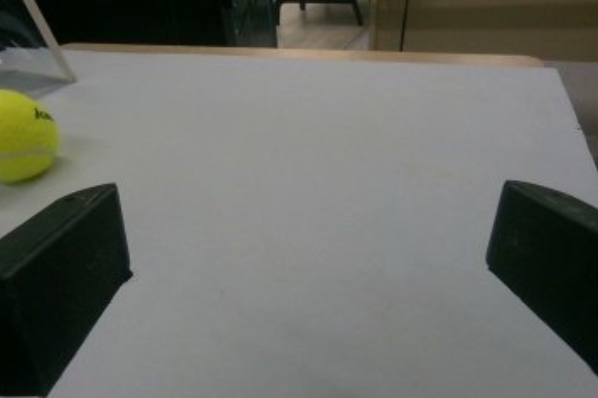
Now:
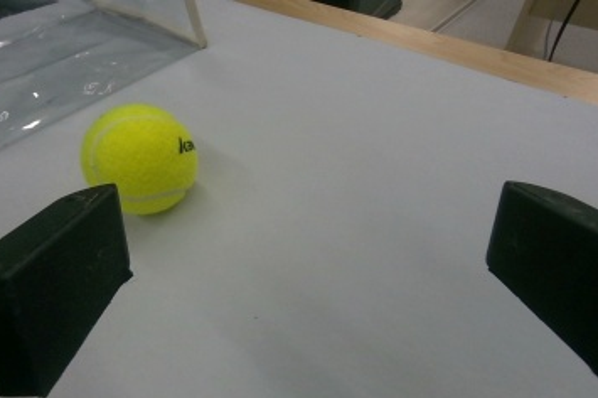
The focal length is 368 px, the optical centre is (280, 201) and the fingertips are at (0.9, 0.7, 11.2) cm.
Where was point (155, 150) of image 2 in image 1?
[12, 114]
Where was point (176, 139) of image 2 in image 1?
[31, 108]
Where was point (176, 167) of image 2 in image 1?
[34, 128]
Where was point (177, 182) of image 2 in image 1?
[38, 141]
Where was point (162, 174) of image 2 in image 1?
[21, 132]
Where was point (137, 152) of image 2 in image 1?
out of view
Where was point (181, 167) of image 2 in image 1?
[39, 129]
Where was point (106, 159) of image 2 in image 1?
out of view
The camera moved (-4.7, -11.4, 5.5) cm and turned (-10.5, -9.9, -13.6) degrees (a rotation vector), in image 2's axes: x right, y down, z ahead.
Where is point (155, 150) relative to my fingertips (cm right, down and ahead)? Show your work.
In image 1: (12, 114)
Lens distortion: small
Without the rotation = (12, 114) rotated by (10.5, 9.9, 13.6) degrees = (117, -1)
Disparity in y = -1 - 150 = -151 px
Pixels from centre = -1 - 201 = -202 px
Depth = (focal length · move down - pixels from centre · move ahead) / disparity = (368 · (-11.4) - (-202) · 5.5) / (-151) = (-4195.2 - (-1111)) / (-151) = -3084.2 / (-151) = 20.4 cm
Right of the camera = (x - centre x) · depth / focal length = (155 - 280) · 20.4 / 368 = -6.9 cm
Down from the camera = (y - centre y) · depth / focal length = (150 - 201) · 20.4 / 368 = -2.8 cm
From the fingertips = (right, down, depth) - fingertips = (-6.9, -2.8, 20.4) - (0.9, 0.7, 11.2) = (-7.8, -3.5, 9.2) cm
Between the fingers? no
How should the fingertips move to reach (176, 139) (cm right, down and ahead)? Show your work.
In image 1: (31, 108)
Lens distortion: small
Without the rotation = (31, 108) rotated by (10.5, 9.9, 13.6) degrees = (135, -5)
Disparity in y = -5 - 139 = -144 px
Pixels from centre = -5 - 201 = -206 px
Depth = (focal length · move down - pixels from centre · move ahead) / disparity = (368 · (-11.4) - (-206) · 5.5) / (-144) = (-4195.2 - (-1133)) / (-144) = -3062.2 / (-144) = 21.3 cm
Right of the camera = (x - centre x) · depth / focal length = (176 - 280) · 21.3 / 368 = -6.0 cm
Down from the camera = (y - centre y) · depth / focal length = (139 - 201) · 21.3 / 368 = -3.6 cm
From the fingertips = (right, down, depth) - fingertips = (-6.0, -3.6, 21.3) - (0.9, 0.7, 11.2) = (-6.9, -4.3, 10.1) cm
Between the fingers? no
